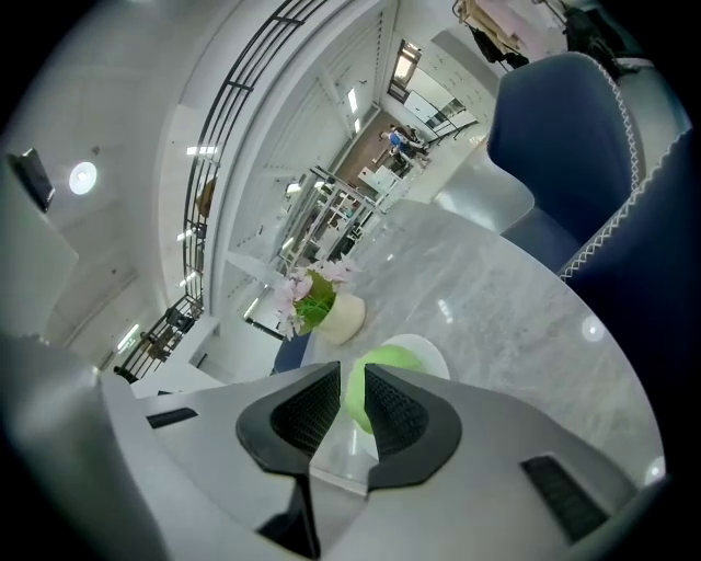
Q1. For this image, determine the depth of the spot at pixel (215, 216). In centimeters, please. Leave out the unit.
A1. 211.9

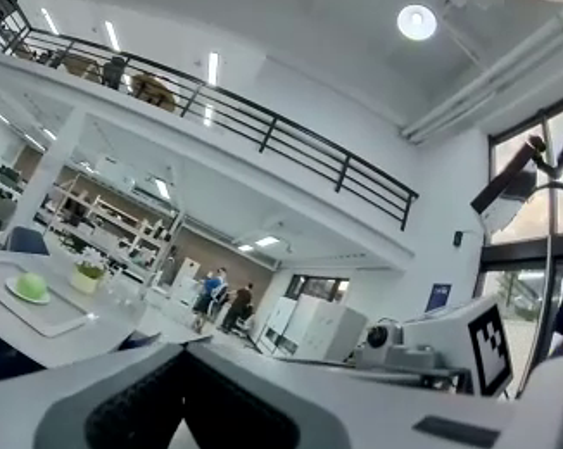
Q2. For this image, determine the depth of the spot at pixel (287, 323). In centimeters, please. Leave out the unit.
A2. 608.4

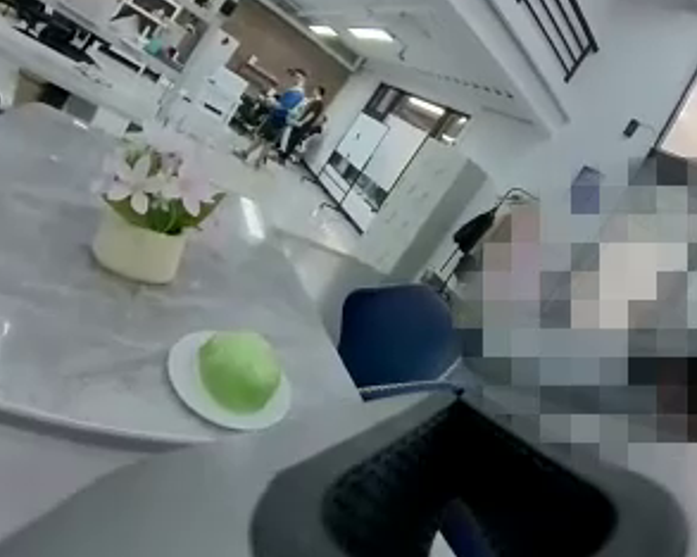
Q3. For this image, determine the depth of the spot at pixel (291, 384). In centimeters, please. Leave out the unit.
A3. 53.7

